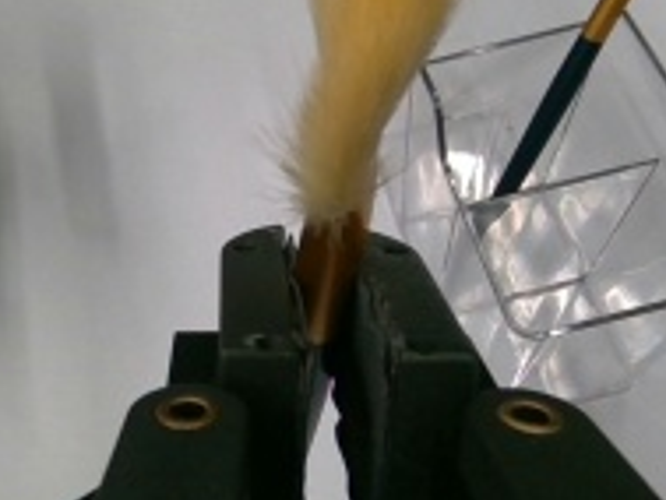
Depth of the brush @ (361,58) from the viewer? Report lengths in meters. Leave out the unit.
0.082

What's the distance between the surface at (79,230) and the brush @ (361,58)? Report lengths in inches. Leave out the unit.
10.2

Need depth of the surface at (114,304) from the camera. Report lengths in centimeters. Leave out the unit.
30.2

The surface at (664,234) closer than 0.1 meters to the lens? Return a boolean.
false

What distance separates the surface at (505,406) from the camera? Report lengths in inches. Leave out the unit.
2.9

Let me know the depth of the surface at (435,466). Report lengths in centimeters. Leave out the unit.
7.8

